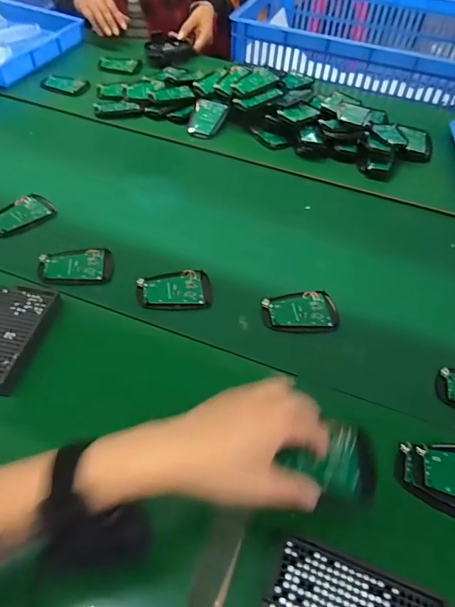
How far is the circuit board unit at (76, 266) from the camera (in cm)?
58.6
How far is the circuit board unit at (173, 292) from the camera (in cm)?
56.9
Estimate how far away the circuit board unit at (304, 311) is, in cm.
56.3
